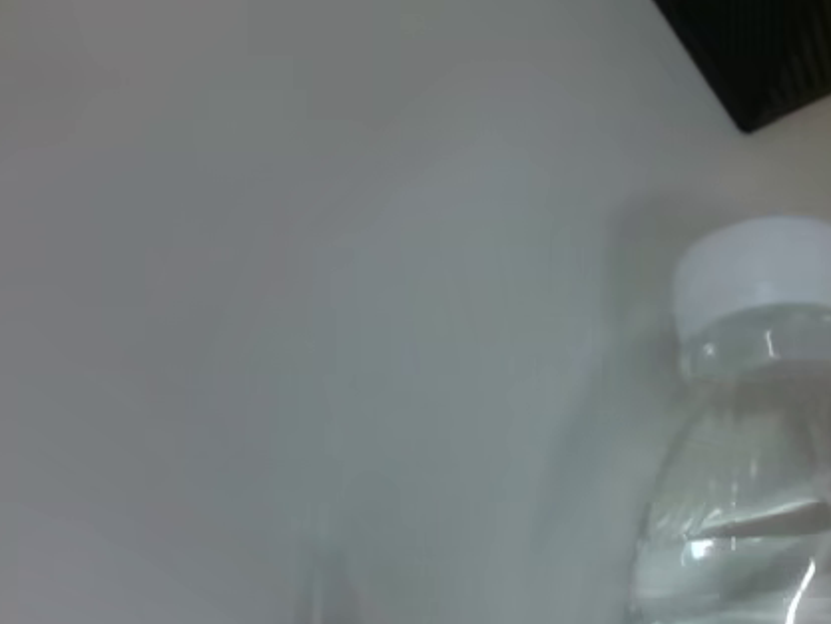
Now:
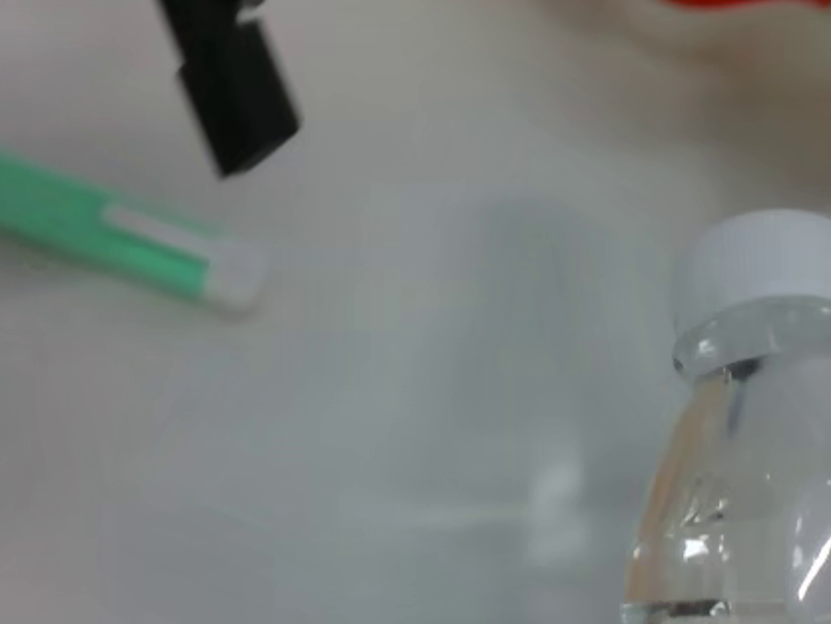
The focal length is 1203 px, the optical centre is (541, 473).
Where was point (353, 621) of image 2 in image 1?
[141, 303]
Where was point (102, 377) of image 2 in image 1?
out of view
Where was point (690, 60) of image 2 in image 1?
out of view
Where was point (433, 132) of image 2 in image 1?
out of view
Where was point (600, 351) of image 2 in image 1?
out of view
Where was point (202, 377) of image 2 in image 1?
out of view
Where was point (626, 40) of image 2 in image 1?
out of view
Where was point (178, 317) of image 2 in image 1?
out of view
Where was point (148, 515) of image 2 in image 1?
out of view
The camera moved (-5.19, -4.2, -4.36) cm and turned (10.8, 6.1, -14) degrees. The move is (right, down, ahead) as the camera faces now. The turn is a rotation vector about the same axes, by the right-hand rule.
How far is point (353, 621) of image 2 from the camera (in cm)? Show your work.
Match in image 1: (141, 303)
Lens distortion: small
Without the rotation = (141, 303) rotated by (-10.8, -6.1, 14) degrees = (29, 417)
Parallax in x = 29 - 353 = -324 px
Pixels from centre = 29 - 541 = -512 px
Depth = (focal length * move right - pixels from centre * move ahead) / parallax = (1203 * (-5.19) - (-512) * (-4.36)) / (-324) = (-6243.57 - 2232.32) / (-324) = -8475.89 / (-324) = 26.2 cm
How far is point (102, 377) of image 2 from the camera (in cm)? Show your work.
Match in image 1: out of view, so can't triangulate
Depth ≈ 26.9 cm
